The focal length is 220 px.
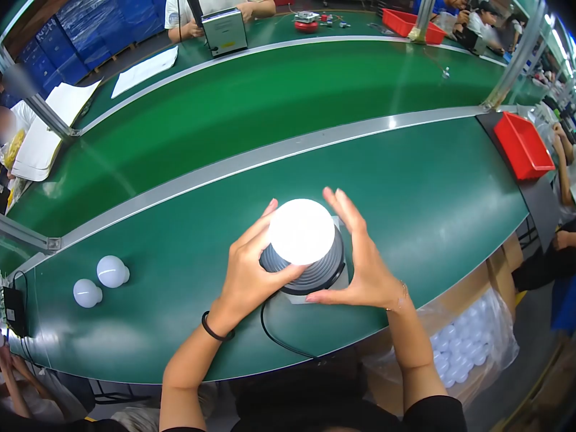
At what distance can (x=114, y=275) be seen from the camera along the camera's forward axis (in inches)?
11.70

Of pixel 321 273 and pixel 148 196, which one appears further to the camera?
pixel 148 196

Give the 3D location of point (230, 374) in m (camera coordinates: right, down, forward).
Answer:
(-0.093, 0.262, 0.287)

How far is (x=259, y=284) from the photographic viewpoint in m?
0.22

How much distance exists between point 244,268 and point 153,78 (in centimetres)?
76.0

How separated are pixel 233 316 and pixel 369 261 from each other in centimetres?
16.0

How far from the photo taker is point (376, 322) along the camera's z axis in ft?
1.03

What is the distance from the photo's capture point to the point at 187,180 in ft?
1.26

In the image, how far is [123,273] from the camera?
315mm

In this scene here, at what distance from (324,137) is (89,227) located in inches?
22.62

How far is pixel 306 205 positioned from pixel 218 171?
9.61 inches

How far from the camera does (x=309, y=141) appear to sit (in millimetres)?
423

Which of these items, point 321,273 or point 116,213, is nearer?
point 321,273

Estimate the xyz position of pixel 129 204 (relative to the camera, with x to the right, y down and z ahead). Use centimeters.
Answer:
(-32.8, -2.3, 37.5)

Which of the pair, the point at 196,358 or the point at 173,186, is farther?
the point at 173,186

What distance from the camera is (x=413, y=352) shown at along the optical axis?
0.787 ft

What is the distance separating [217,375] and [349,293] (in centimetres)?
26.7

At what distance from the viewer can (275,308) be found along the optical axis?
0.34 metres

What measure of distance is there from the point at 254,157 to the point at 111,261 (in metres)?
0.34

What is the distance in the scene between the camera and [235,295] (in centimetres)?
22.3

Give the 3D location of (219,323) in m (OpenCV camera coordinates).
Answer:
(-0.079, 0.125, 0.227)
